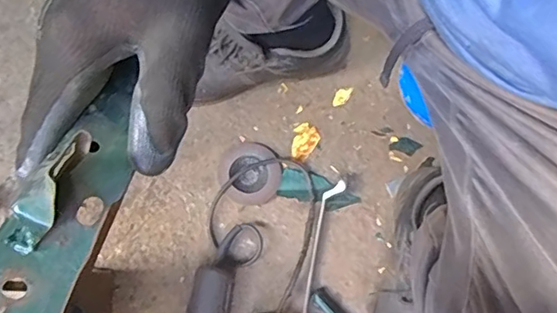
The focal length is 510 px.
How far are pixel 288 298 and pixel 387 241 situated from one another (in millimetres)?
163

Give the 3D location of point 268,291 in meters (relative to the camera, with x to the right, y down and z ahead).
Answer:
(-0.016, 0.191, 0.718)

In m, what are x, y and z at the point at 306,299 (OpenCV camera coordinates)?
(0.037, 0.200, 0.712)

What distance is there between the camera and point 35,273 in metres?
0.217

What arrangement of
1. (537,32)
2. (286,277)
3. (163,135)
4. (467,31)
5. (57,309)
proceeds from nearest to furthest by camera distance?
(57,309) < (163,135) < (537,32) < (467,31) < (286,277)

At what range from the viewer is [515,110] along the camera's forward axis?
369mm

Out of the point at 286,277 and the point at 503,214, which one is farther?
the point at 286,277

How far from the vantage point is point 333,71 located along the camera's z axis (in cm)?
79.1

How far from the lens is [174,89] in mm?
242

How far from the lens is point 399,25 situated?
433 millimetres

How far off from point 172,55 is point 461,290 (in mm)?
262

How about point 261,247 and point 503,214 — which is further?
point 261,247

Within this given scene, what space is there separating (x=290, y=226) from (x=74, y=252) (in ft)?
1.735

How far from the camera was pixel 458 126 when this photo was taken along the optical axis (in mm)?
404

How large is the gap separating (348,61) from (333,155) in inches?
5.88

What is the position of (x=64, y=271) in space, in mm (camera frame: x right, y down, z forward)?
(-95, 51, 220)

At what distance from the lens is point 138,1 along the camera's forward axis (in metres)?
0.233

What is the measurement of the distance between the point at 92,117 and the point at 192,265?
50.3 centimetres

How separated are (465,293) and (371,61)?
0.505m

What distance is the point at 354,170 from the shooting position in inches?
30.01

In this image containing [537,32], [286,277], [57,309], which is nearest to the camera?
[57,309]

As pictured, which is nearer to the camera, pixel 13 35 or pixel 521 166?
pixel 521 166

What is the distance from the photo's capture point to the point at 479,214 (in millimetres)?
366
